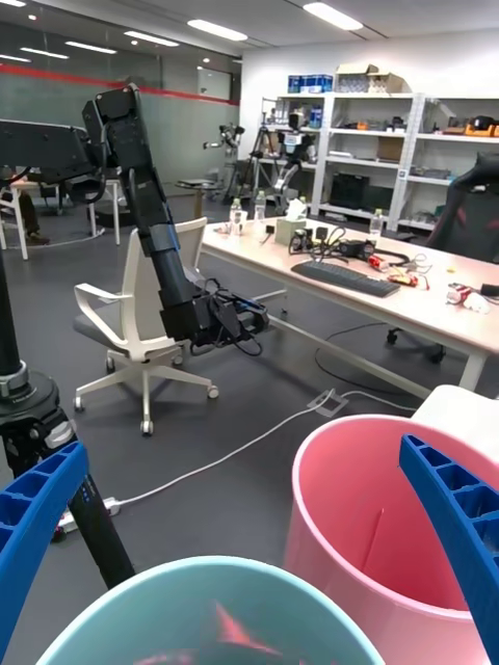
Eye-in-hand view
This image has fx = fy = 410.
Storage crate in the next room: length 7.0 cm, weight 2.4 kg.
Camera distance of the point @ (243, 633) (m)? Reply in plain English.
The picture puts the point @ (243, 633) at a depth of 0.23 m.
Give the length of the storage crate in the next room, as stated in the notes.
The storage crate's length is 7.0 cm.
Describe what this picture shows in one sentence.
A gripper with blue fingers is held over a light blue bin and a pink bin in an office-like lab, with a black robot arm, a white swivel chair, a cluttered desk and shelves beyond.
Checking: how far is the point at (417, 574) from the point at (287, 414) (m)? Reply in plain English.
A string stretched from the point at (417, 574) to the point at (287, 414) would measure 1.76 m.
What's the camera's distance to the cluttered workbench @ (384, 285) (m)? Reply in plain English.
The distance between the lens and the cluttered workbench @ (384, 285) is 1.62 m.
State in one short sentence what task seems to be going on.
The gripper seems to be sorting or dropping items into bins.
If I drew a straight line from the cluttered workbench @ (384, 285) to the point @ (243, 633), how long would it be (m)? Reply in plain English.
A string stretched from the cluttered workbench @ (384, 285) to the point @ (243, 633) would measure 1.54 m.
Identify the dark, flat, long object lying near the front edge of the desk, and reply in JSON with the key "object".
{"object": "keyboard"}
